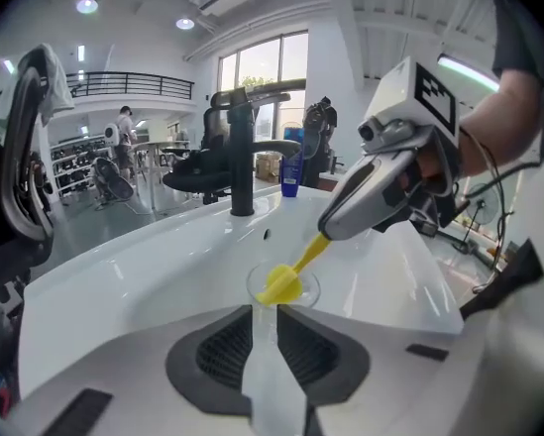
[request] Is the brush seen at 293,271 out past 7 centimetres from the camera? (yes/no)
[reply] yes
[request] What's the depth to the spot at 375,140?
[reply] 13.5 centimetres
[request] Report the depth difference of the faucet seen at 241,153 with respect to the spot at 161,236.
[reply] 5.4 centimetres
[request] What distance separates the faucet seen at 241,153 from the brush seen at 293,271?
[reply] 19.4 centimetres
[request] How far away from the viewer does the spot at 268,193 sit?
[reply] 42.1 centimetres
